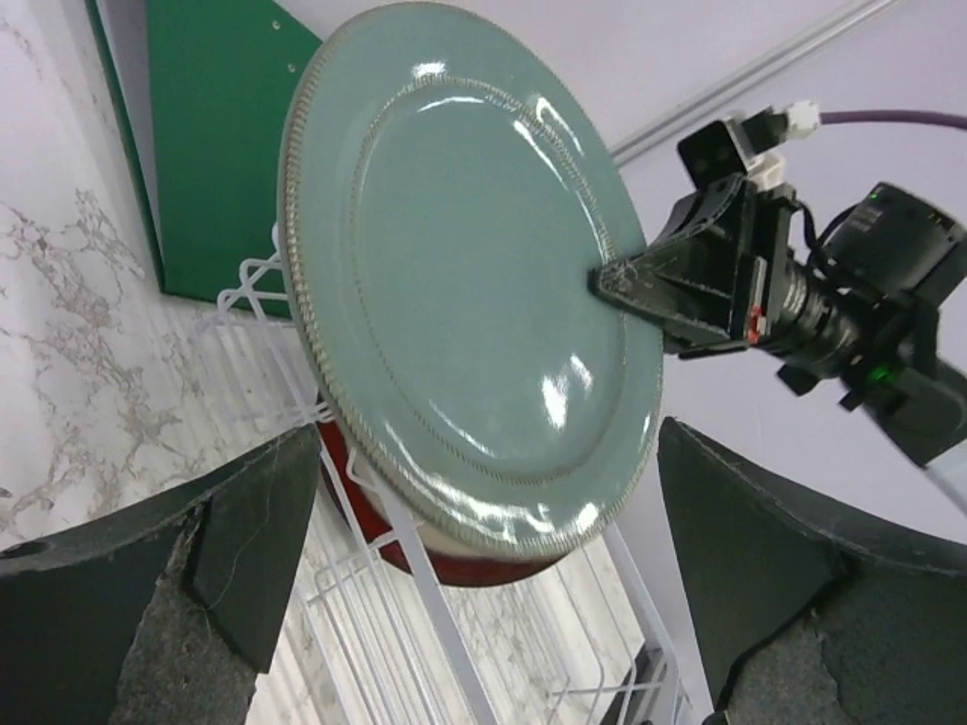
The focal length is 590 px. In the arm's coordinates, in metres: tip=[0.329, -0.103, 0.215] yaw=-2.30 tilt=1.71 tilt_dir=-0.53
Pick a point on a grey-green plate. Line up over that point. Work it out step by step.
Grey-green plate: pixel (455, 200)
Going straight down, the gripper lands at: (30, 672)
Gap right in the picture ~ -0.022 m, after correcting for the viewing angle (in raw pixels, the point is right of the landing spot)
Gap up in the picture ~ 0.117 m
Picture right, in the arm's axes = (cos(yaw), sin(yaw)) = (cos(-2.30), sin(-2.30)) = (-0.666, -0.746)
Picture up, in the arm's axes = (-sin(yaw), cos(yaw)) = (0.746, -0.666)
Move = gap right * picture right + gap up * picture up = -0.022 * (-0.666, -0.746) + 0.117 * (0.746, -0.666) = (0.102, -0.062) m
Goal = tip + move = (0.329, -0.103) + (0.102, -0.062) = (0.431, -0.165) m
Distance to move = sqrt(0.102**2 + (-0.062)**2) = 0.119 m
Lined up to begin with (within 0.02 m)? 0.119 >= 0.02, so no
